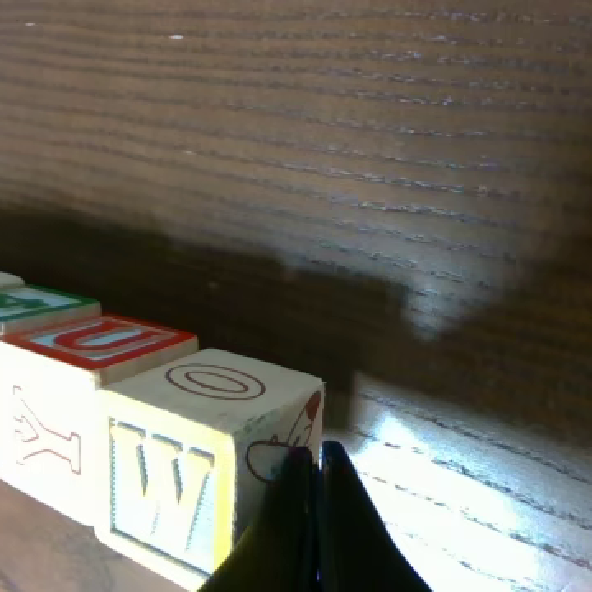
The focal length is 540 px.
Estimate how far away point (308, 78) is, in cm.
11.0
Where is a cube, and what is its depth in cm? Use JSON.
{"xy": [66, 359], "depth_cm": 9.9}
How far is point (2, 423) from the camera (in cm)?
10.8
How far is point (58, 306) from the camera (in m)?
0.123
